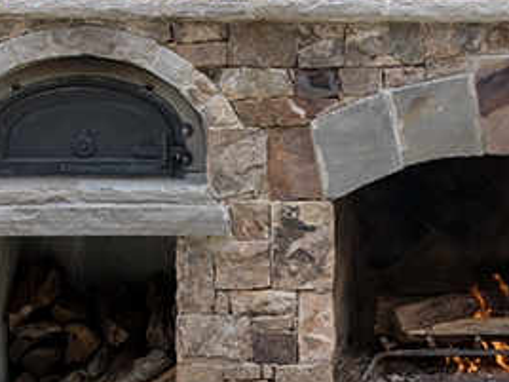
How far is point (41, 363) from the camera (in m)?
6.11
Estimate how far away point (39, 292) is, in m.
6.18
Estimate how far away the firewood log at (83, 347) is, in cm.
617.6
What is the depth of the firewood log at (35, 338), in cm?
608.6
